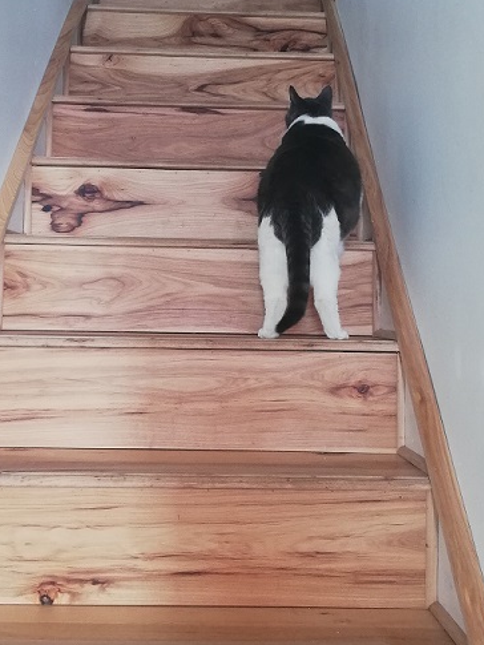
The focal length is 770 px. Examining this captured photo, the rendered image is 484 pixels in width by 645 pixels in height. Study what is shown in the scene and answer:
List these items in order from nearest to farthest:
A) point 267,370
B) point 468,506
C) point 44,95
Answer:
point 468,506 → point 267,370 → point 44,95

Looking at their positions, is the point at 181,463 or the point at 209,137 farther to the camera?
the point at 209,137

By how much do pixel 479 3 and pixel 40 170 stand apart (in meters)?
1.10

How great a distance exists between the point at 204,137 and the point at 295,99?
0.94ft

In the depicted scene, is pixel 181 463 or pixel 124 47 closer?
pixel 181 463

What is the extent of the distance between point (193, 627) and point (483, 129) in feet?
2.57

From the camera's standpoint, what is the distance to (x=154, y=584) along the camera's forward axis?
3.74 feet

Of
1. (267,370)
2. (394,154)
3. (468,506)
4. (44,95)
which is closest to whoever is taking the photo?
(468,506)

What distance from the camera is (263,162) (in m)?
1.98

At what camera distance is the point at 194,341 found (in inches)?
54.1

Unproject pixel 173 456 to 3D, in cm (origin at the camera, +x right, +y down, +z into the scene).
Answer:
(-11, 22, 129)

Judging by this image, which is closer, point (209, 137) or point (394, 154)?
point (394, 154)

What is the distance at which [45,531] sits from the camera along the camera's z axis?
1137 mm

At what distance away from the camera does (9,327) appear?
5.08 ft

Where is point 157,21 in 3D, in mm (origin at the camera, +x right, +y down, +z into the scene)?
(-279, -992, 2463)

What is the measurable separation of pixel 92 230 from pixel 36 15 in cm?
64

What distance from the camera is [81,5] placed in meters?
2.42

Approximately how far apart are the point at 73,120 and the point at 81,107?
0.13 ft

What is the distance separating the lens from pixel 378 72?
1798 mm

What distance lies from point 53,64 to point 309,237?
1.04 metres

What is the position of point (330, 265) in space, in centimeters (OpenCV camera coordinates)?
(17, -11, 152)

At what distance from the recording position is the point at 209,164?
187 cm

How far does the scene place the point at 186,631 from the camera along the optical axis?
1068 millimetres
